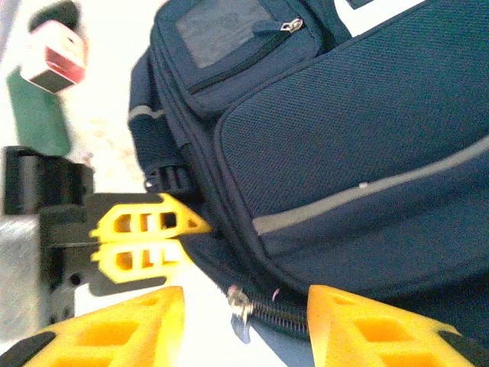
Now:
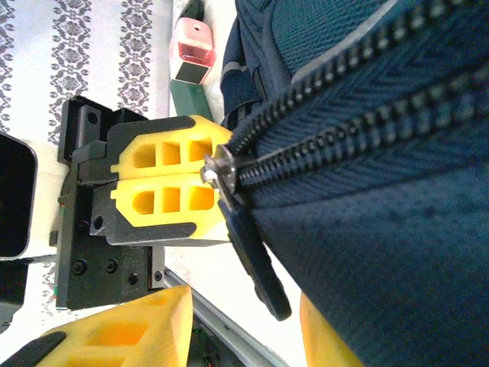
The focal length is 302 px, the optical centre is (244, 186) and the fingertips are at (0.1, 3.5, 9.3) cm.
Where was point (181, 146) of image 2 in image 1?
[153, 216]
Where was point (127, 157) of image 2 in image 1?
[106, 224]
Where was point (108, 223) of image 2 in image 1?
[88, 280]
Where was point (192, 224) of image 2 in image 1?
[163, 277]
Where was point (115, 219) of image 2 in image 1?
[97, 277]
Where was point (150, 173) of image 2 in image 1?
[128, 237]
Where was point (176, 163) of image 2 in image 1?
[149, 229]
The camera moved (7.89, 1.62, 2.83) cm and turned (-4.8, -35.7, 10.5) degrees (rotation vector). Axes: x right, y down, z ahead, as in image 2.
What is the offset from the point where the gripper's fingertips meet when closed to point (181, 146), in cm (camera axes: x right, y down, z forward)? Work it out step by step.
Match in image 1: (153, 216)
Lens distortion: small
With the camera's turn undone = (153, 216) rotated by (4.8, 35.7, -10.5) degrees = (351, 188)
Parallax in x = 351 − 181 = 170 px
Pixels from centre = 351 − 244 = 107 px
Depth = (focal length × move right − pixels from centre × move ahead) / parallax = (302 × 7.89 − 107 × 2.83) / 170 = (2382.78 − 302.81) / 170 = 2079.97 / 170 = 12.2 cm
Right of the camera = (x − centre x) × depth / focal length = (181 − 244) × 12.2 / 302 = -2.5 cm
Down from the camera = (y − centre y) × depth / focal length = (146 − 186) × 12.2 / 302 = -1.6 cm
Offset = (right, down, depth) − fingertips = (-2.5, -1.6, 12.2) − (0.1, 3.5, 9.3) = (-2.6, -5.1, 2.9) cm
Would closing now pinch that exact spot? no
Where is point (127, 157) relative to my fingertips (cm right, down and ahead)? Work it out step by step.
Match in image 1: (106, 224)
Lens distortion: small
With the camera's turn undone = (106, 224) rotated by (4.8, 35.7, -10.5) degrees = (309, 202)
Parallax in x = 309 − 127 = 182 px
Pixels from centre = 309 − 244 = 65 px
Depth = (focal length × move right − pixels from centre × move ahead) / parallax = (302 × 7.89 − 65 × 2.83) / 182 = (2382.78 − 183.95) / 182 = 2198.83 / 182 = 12.1 cm
Right of the camera = (x − centre x) × depth / focal length = (127 − 244) × 12.1 / 302 = -4.7 cm
Down from the camera = (y − centre y) × depth / focal length = (157 − 186) × 12.1 / 302 = -1.2 cm
Offset = (right, down, depth) − fingertips = (-4.7, -1.2, 12.1) − (0.1, 3.5, 9.3) = (-4.8, -4.7, 2.8) cm
Would closing now pinch that exact spot? no
